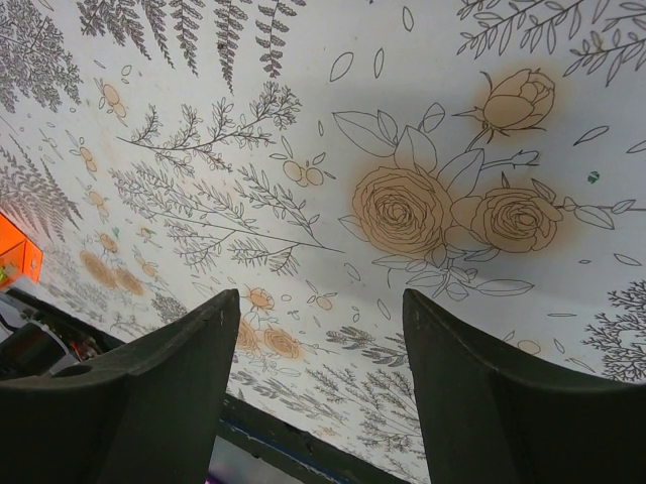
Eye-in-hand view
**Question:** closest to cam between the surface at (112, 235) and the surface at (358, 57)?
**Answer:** The surface at (358, 57).

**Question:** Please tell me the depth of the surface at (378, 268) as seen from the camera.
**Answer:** Approximately 0.178 m.

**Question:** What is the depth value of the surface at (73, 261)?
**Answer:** Approximately 0.355 m.

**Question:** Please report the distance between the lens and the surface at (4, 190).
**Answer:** Approximately 0.334 m.

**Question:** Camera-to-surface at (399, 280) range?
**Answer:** Approximately 0.176 m.

